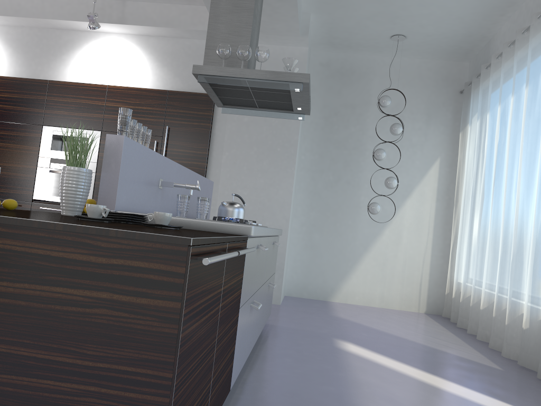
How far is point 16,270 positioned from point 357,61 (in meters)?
6.11

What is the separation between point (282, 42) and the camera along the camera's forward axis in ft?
18.9

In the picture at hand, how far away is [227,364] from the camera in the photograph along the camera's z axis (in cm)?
212

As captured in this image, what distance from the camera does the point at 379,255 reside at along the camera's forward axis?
6.45 m

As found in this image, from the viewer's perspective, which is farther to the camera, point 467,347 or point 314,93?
point 314,93

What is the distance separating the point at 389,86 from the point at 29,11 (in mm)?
4813

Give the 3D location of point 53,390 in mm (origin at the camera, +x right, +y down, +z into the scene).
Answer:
(-590, 510, 1275)

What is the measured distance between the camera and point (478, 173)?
5419 mm

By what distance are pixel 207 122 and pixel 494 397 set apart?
425cm

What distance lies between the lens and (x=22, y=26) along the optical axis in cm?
622

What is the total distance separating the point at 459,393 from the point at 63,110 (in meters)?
5.48

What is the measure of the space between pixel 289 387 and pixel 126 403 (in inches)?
64.5

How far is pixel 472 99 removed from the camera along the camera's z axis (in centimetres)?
585

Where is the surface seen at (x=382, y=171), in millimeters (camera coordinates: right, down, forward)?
(1563, -438, 6524)

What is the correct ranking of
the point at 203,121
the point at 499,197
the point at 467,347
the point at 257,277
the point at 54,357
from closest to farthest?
the point at 54,357 → the point at 257,277 → the point at 467,347 → the point at 499,197 → the point at 203,121

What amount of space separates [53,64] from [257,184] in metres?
3.14

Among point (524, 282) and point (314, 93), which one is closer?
point (524, 282)

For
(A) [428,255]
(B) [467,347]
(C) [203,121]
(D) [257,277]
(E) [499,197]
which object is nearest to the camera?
(D) [257,277]

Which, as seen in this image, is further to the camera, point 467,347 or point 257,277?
point 467,347

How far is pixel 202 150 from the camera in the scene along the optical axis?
583 centimetres

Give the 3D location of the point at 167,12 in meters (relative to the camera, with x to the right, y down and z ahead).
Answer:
(-1.26, -2.33, 5.74)

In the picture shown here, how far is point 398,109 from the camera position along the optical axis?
6.56m

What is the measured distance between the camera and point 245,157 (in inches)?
230
